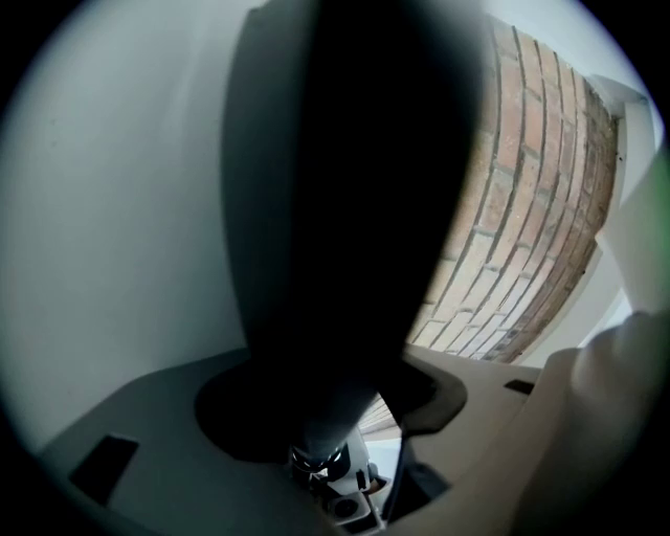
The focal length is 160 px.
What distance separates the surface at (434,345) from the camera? 477mm
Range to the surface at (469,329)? 427mm
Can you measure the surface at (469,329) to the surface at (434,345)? 132mm
